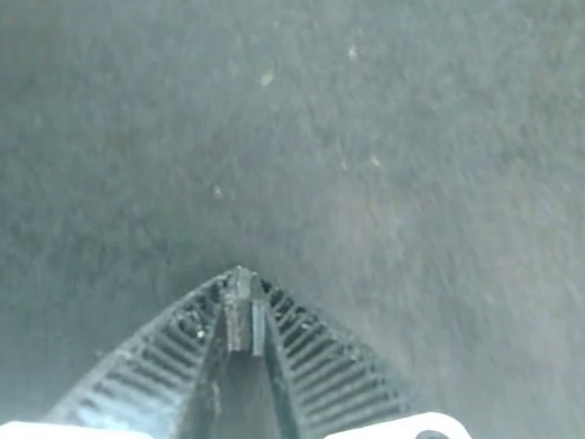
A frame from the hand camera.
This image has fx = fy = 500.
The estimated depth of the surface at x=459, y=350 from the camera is 136 millimeters.
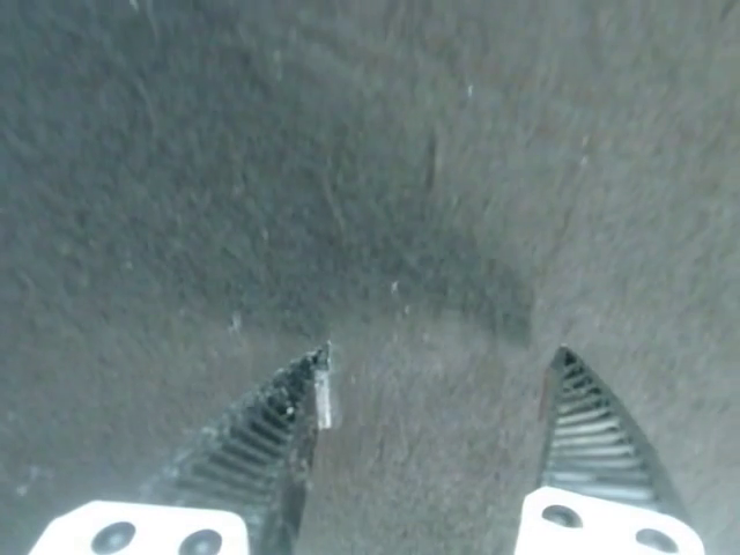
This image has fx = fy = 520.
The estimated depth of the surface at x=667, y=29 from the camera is 119 millimeters.
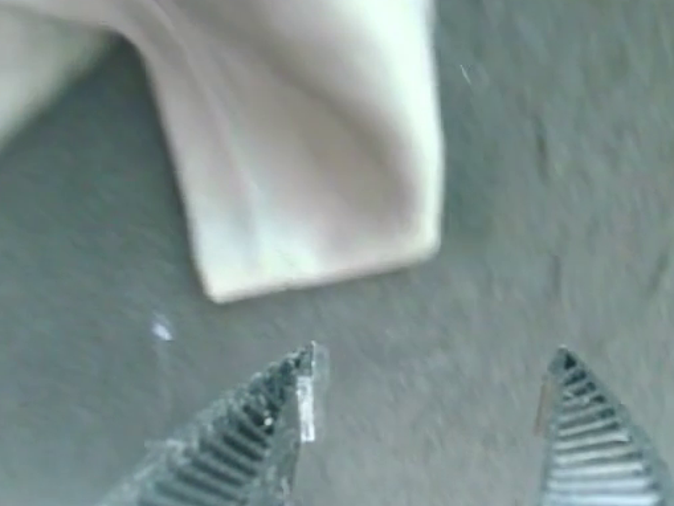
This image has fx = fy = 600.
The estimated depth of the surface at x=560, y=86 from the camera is 155 millimeters.
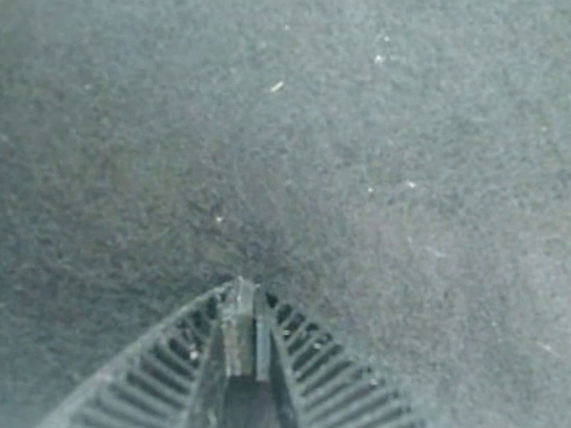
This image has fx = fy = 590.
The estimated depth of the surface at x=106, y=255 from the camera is 132 millimeters.
